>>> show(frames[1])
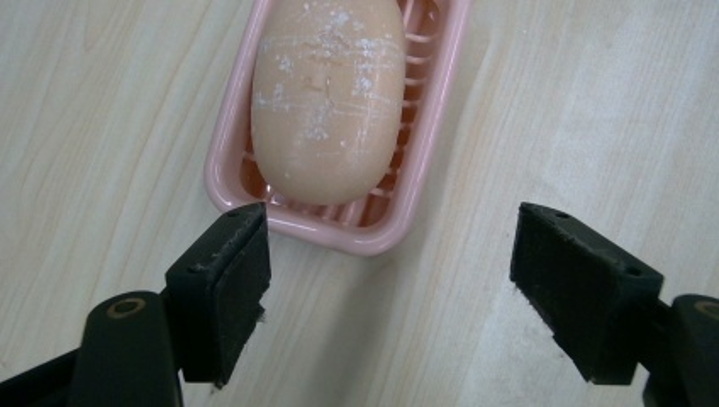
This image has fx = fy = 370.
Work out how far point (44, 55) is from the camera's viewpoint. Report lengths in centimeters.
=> I'd say 19.1 centimeters.
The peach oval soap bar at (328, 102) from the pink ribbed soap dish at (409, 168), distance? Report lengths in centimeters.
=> About 3.9 centimeters, straight-line.
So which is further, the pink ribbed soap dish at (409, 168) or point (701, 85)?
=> That's point (701, 85).
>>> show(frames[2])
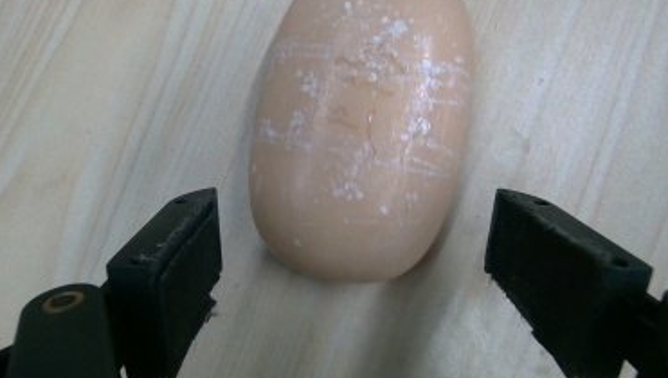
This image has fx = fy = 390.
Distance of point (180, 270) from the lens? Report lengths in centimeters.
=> 7.1 centimeters from the camera.
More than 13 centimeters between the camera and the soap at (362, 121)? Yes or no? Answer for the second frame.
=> no
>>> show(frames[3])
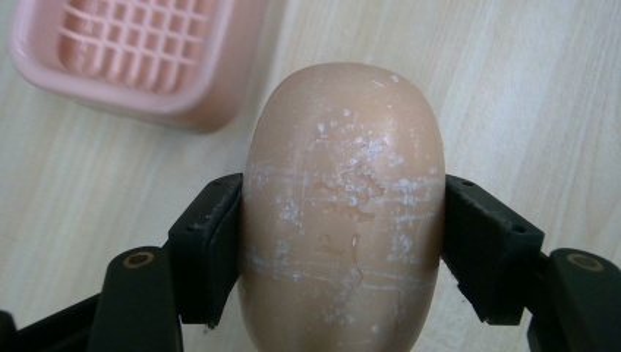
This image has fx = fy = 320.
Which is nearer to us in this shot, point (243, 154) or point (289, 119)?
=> I'd say point (289, 119).
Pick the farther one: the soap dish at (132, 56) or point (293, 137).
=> the soap dish at (132, 56)
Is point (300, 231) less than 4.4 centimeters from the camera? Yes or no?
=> no
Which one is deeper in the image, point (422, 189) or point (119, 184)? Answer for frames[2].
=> It would be point (119, 184).
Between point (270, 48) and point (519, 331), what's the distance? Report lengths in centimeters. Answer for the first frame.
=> About 15.7 centimeters, straight-line.
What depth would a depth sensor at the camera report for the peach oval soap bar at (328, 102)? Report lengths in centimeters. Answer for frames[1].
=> The camera is 12.9 centimeters from the peach oval soap bar at (328, 102).
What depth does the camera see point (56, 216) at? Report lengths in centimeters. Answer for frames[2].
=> Roughly 12.7 centimeters.
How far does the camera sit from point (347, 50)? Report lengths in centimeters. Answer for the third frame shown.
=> 14.6 centimeters from the camera.
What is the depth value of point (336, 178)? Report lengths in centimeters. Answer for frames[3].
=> About 7.2 centimeters.
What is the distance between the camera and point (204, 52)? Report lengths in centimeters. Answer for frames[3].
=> It's roughly 11.6 centimeters from the lens.
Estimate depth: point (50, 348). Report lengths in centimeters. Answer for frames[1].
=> Point (50, 348) sits about 18.0 centimeters away.
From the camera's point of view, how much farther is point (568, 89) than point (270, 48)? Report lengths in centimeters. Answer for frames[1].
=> Around 3.2 centimeters, I think.
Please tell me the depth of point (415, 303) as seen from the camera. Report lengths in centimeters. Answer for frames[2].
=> Roughly 12.1 centimeters from the viewpoint.
